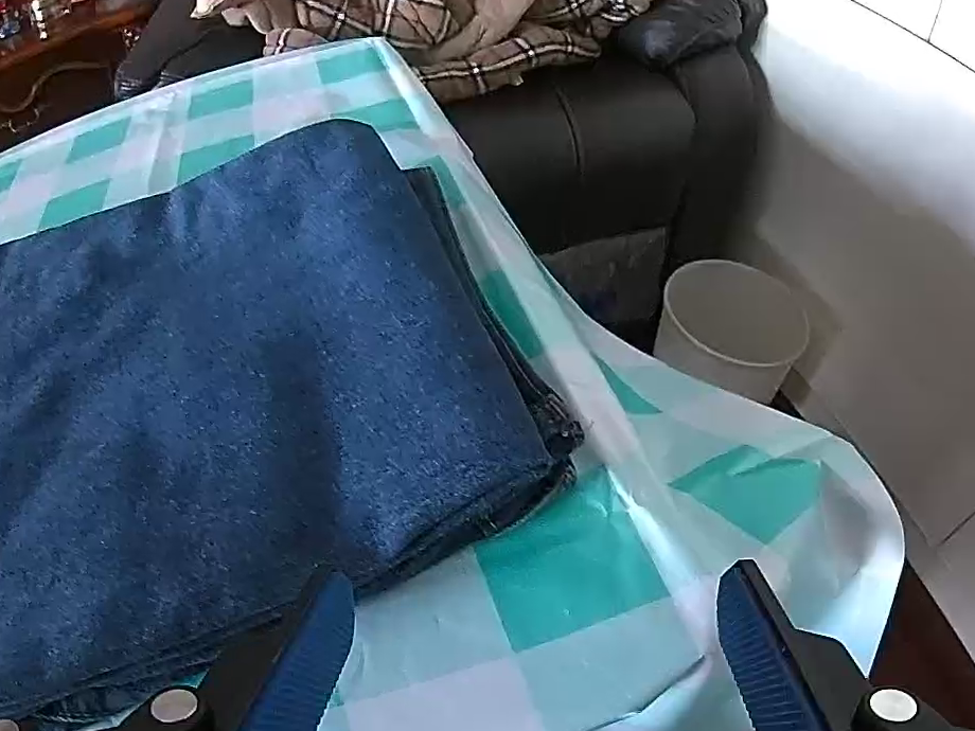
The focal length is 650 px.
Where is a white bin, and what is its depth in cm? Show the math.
Location: (733, 331)
Edges: (663, 299), (803, 354)
Span in pixels = sqrt((803 - 663)**2 + (354 - 299)**2) = 150 px
True span ~ 22.8 cm
Depth = focal length * true span / span in pixels = 650 * 22.8 / 150 = 98.8 cm
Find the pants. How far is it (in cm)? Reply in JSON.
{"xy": [166, 410], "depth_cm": 20.5}
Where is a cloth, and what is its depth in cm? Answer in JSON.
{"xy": [569, 590], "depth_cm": 20.6}
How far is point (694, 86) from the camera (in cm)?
80.9
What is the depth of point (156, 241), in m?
0.26
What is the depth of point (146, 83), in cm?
56.8
